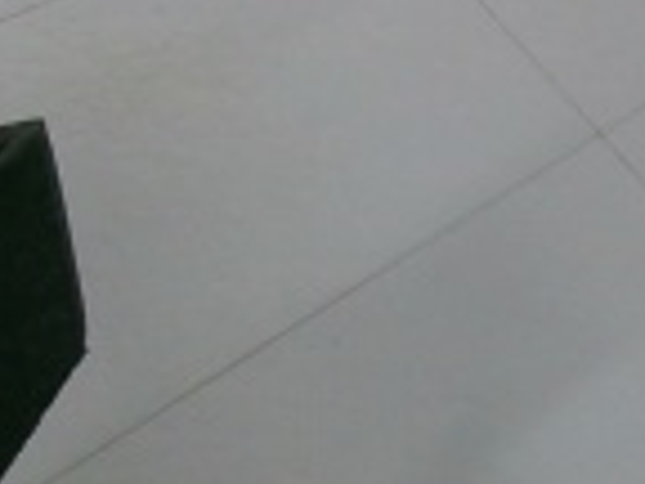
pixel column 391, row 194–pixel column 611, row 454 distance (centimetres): 7
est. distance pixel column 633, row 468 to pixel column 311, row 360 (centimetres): 6
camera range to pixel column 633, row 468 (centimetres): 18
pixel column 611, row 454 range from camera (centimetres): 18
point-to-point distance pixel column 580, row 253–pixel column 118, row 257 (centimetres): 9
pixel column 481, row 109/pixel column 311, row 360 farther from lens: pixel column 481, row 109
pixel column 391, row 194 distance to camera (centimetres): 20
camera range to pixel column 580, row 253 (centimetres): 20
